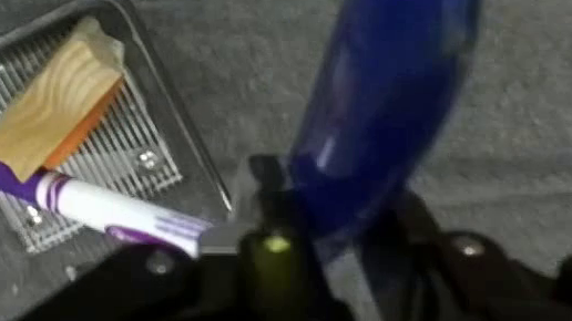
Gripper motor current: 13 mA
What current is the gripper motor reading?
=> The gripper motor current is 13 mA.
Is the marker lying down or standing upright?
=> The marker is lying down, partly over the tray.
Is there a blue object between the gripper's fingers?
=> Yes, there is.
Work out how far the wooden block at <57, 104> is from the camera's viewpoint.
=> 26.0 cm
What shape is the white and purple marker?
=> It is a long, thin cylinder.
